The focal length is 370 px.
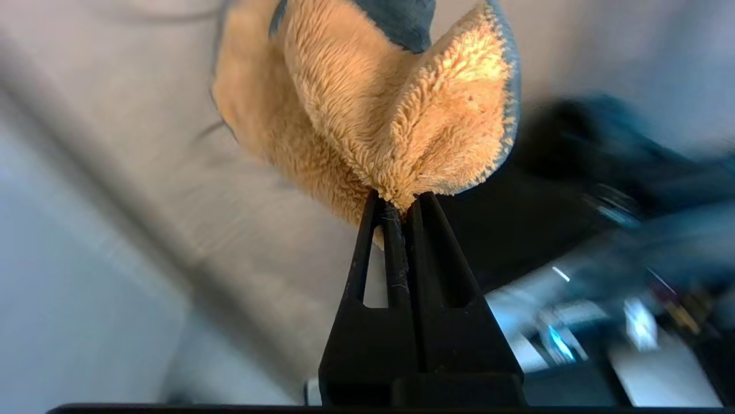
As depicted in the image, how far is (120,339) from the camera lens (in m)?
0.442

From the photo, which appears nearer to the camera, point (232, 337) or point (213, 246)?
point (213, 246)

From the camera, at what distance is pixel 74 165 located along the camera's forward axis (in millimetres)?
416

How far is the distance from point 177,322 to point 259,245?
0.162 metres

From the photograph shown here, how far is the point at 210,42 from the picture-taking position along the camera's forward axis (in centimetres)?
37.6

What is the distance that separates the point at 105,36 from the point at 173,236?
11.12 inches

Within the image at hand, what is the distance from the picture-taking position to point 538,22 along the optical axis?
0.443 meters

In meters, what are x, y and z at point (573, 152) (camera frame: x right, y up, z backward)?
(0.241, 0.072, -0.434)

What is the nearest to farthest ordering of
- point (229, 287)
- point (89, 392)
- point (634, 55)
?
1. point (89, 392)
2. point (634, 55)
3. point (229, 287)

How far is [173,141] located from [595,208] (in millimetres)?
466

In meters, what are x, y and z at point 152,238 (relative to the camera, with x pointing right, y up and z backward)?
(-0.302, -0.035, -0.528)

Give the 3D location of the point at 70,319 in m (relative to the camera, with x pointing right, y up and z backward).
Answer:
(-0.301, -0.106, -0.380)

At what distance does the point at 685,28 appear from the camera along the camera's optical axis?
1.615 feet

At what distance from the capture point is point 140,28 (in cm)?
35.2

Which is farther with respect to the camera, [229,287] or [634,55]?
[229,287]

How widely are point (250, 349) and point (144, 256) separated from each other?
0.345 meters

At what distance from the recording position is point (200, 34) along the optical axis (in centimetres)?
36.9

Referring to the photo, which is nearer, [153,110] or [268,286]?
[153,110]

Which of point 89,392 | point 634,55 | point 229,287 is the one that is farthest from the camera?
point 229,287

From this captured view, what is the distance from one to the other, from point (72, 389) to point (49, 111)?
0.278 metres

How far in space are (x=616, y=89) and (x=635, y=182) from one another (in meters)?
0.245

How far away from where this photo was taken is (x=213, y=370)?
62.2cm

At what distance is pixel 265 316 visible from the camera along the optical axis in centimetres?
74.3
